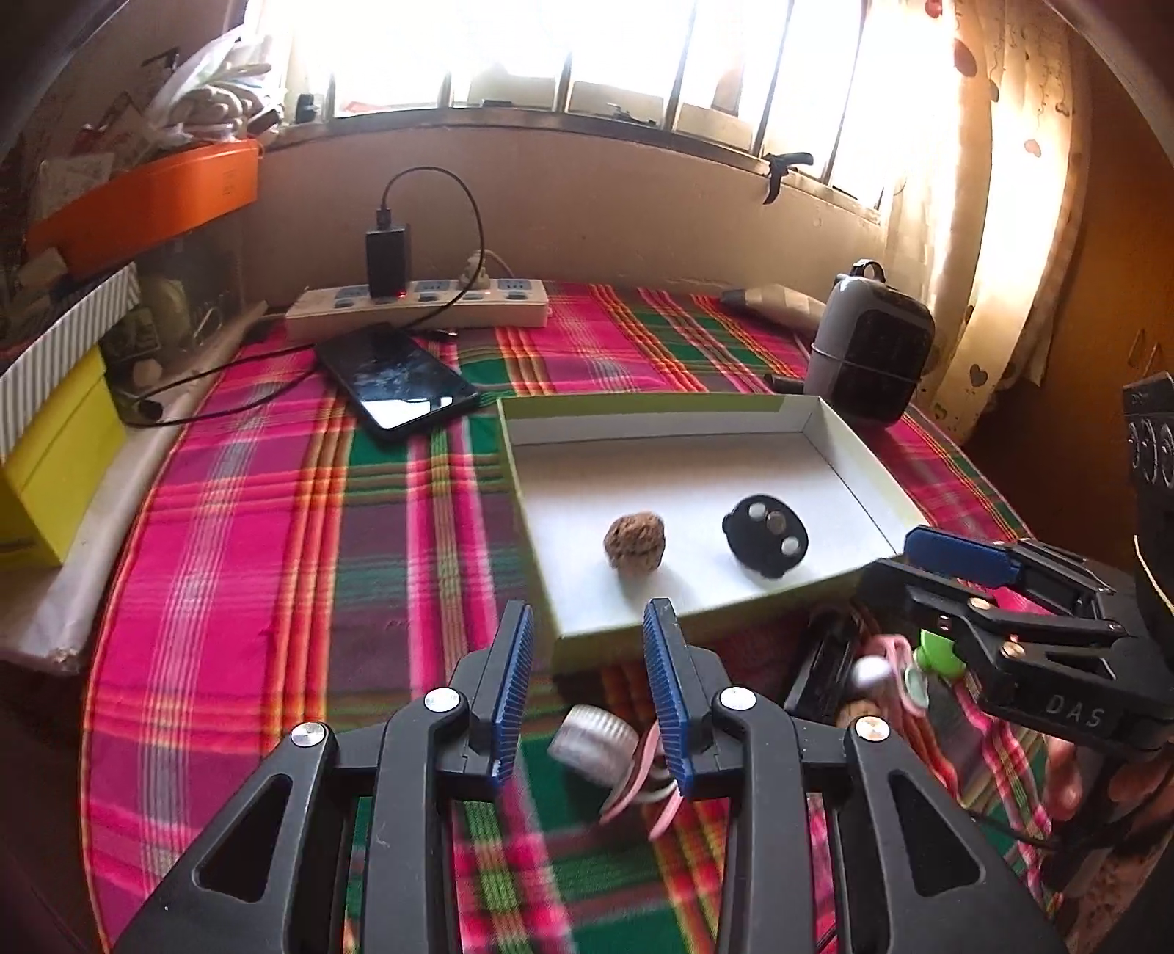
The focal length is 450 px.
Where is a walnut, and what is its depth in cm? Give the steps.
Position in the image: (635, 540)
Edges: (631, 514), (638, 576)
Size in pixels = √((638 − 631)² + (576 − 514)²) = 62 px
Actual size ≈ 2.8 cm
Depth = focal length × actual size / size in pixels = 450 × 2.8 / 62 = 20.3 cm
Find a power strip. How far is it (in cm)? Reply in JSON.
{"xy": [419, 305], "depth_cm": 35.9}
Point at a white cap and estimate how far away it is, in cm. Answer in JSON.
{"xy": [595, 742], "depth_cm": 13.3}
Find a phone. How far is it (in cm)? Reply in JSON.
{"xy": [397, 382], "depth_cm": 28.8}
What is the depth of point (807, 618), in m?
0.206
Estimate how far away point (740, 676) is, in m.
0.181
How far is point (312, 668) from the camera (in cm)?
15.3
